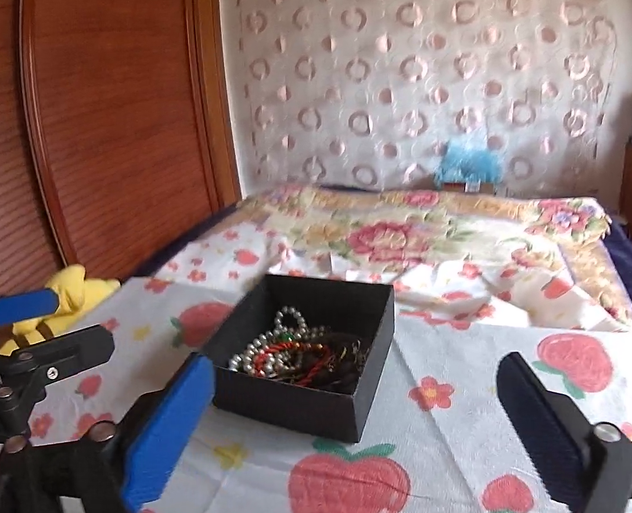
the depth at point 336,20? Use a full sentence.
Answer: Along the camera's viewing axis, point 336,20 is 69 inches out.
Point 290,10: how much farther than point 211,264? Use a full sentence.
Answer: With point 211,264 set to zero depth, point 290,10 sits at 32 inches.
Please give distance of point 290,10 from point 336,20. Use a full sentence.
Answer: Measured point to point, point 290,10 and point 336,20 are 12 inches apart.
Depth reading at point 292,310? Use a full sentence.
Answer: Point 292,310 has a depth from the camera of 14 inches.
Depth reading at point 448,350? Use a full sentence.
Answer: The estimated depth of point 448,350 from the camera is 12 inches.
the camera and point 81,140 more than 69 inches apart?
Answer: no
